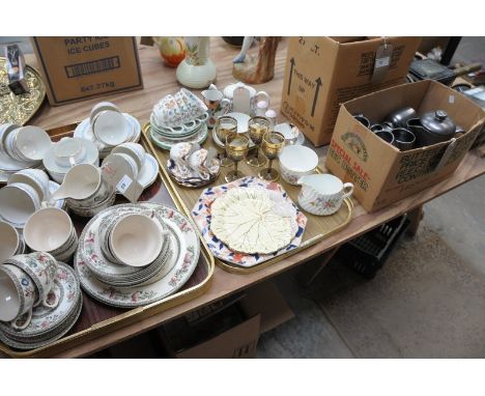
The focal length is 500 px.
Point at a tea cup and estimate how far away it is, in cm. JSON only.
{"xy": [38, 275], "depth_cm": 90.0}
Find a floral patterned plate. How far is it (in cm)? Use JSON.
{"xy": [157, 286], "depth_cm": 98.7}
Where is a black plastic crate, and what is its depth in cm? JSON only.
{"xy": [372, 248], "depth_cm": 161.3}
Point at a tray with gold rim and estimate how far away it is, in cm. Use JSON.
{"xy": [194, 194], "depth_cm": 115.4}
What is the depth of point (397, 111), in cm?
122.9
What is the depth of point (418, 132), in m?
1.152
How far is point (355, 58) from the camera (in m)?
1.146
